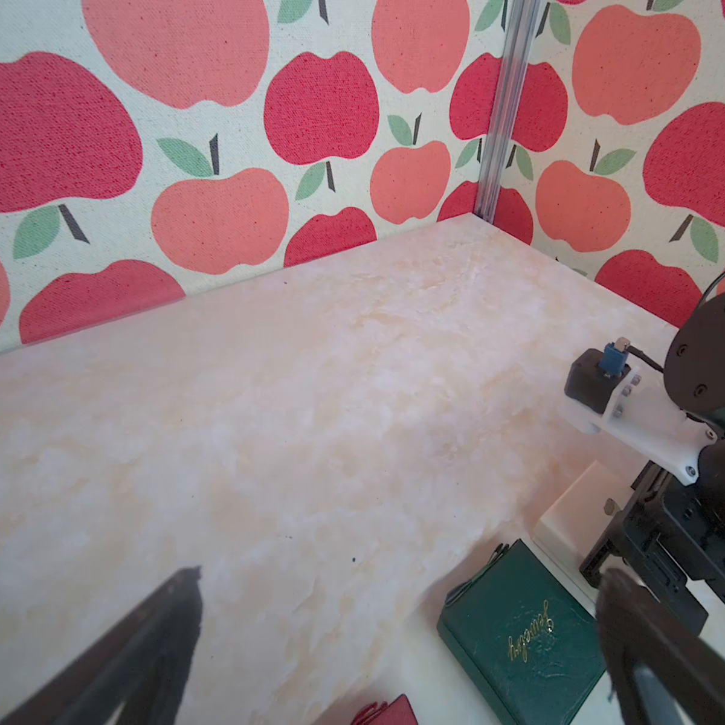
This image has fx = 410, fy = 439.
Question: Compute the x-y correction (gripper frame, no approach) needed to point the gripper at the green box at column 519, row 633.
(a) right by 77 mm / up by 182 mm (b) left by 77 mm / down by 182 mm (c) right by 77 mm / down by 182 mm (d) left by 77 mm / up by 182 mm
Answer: c

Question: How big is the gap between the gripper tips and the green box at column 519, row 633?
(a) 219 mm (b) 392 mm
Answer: a

